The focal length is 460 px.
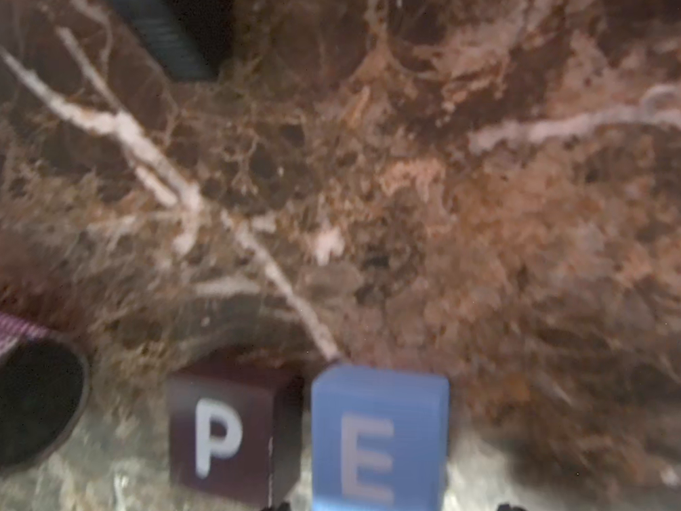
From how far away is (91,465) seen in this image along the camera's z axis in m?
0.16

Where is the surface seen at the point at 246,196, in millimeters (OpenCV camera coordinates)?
(-24, -14, 124)

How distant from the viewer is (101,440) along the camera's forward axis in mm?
152

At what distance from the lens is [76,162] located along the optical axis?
0.474 ft

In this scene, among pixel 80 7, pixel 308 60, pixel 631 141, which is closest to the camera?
pixel 631 141

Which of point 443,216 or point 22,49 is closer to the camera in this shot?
point 443,216

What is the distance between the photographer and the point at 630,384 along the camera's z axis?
9.2 cm

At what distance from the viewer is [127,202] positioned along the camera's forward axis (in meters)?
0.14

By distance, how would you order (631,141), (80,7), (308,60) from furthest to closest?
1. (80,7)
2. (308,60)
3. (631,141)

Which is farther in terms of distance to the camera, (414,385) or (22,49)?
(22,49)

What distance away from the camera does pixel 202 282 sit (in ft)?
0.43

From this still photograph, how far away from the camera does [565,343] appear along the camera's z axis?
9.6 cm

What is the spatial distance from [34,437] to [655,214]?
170mm

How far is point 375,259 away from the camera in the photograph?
0.11 meters

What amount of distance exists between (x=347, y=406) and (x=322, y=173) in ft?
0.17

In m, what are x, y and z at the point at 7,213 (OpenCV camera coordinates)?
(-0.104, -0.012, 0.157)

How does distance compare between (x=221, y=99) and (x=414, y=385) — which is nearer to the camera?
(x=414, y=385)

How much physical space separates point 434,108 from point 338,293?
4.8cm

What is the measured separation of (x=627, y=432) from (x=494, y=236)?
50 millimetres

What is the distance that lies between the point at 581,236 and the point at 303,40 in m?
0.08

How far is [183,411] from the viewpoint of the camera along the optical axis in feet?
0.39

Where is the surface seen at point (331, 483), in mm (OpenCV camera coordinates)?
(-2, 50, 105)

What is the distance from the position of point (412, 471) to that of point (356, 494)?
0.58 inches
